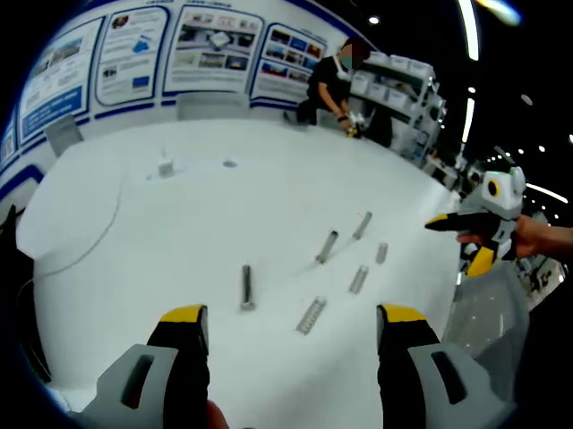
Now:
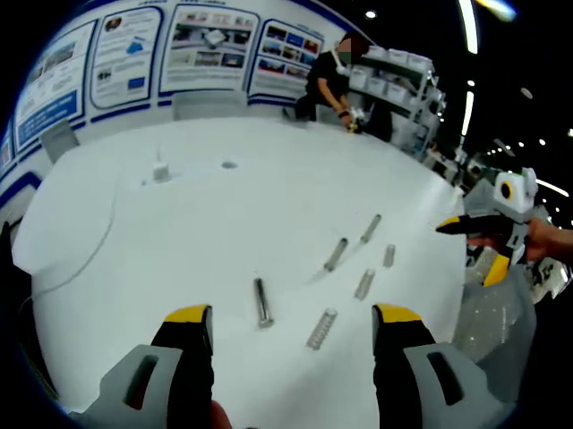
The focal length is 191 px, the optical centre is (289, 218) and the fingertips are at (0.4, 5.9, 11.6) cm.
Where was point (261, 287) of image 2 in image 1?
[248, 273]
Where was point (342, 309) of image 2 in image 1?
[333, 299]
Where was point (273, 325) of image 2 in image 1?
[258, 308]
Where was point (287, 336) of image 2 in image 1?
[274, 320]
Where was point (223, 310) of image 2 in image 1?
[212, 299]
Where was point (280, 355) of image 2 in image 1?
[269, 337]
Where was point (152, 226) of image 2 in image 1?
[155, 217]
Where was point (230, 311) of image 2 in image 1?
[219, 299]
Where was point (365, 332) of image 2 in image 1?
[359, 323]
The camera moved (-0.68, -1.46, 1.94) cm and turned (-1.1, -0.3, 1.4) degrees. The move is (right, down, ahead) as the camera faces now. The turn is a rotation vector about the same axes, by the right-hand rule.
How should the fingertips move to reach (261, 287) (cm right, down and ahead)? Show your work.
Match in image 1: (248, 273)
Lens distortion: too large to triangulate
Estimated depth ≈ 21.7 cm
Right of the camera ≈ -3.4 cm
Down from the camera ≈ 8.2 cm
From the fingertips = (right, down, depth) − fingertips = (-3.4, 8.2, 21.7) − (0.4, 5.9, 11.6) = (-3.8, 2.3, 10.1) cm
Is that point where the fingertips would close? no
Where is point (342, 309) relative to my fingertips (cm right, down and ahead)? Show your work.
Match in image 1: (333, 299)
Lens distortion: too large to triangulate
Estimated depth ≈ 21.8 cm
Right of the camera ≈ 6.8 cm
Down from the camera ≈ 11.7 cm
From the fingertips = (right, down, depth) − fingertips = (6.8, 11.7, 21.8) − (0.4, 5.9, 11.6) = (6.4, 5.8, 10.2) cm
Is that point where the fingertips would close? no
